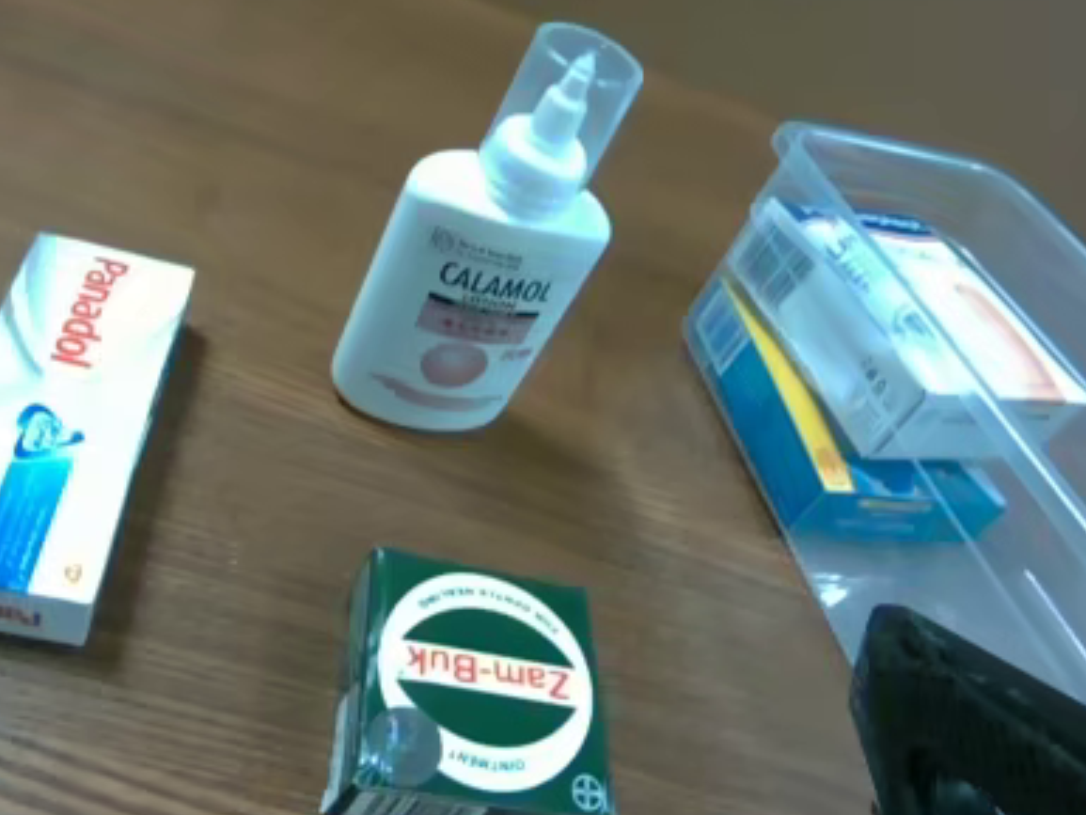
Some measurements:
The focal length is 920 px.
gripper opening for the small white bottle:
5.9 centimetres
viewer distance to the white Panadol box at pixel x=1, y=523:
21.6 centimetres
